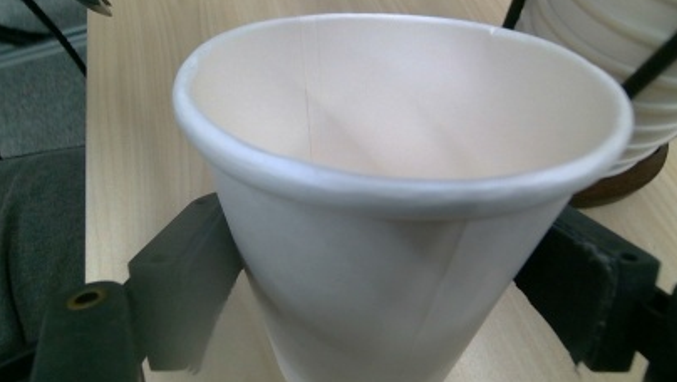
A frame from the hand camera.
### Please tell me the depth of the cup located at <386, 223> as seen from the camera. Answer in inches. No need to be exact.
2 inches

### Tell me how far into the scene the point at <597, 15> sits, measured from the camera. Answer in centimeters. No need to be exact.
12 centimeters

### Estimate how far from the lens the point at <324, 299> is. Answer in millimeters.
62 millimeters

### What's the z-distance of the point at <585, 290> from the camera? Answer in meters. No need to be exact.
0.07 meters

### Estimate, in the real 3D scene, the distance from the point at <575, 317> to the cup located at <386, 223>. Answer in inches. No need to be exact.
2 inches

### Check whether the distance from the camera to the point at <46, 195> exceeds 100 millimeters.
yes

